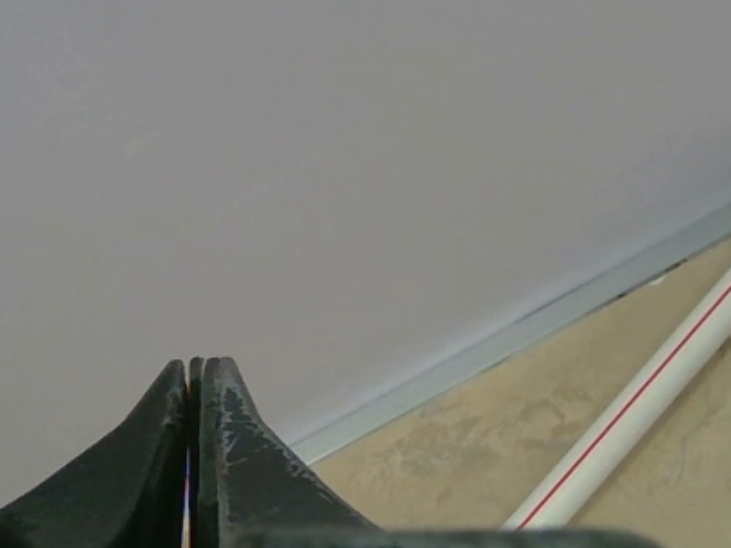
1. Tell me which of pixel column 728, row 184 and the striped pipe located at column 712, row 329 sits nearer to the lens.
The striped pipe located at column 712, row 329, I think.
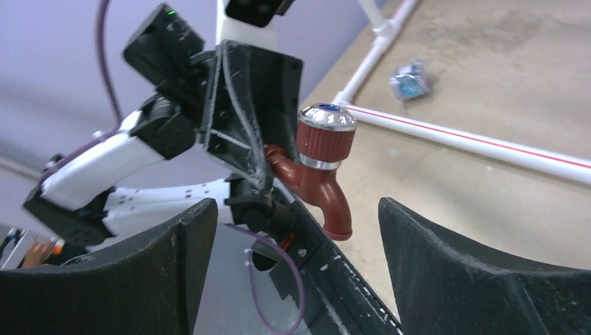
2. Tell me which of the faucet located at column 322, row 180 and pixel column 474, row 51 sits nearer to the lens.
The faucet located at column 322, row 180, I think.
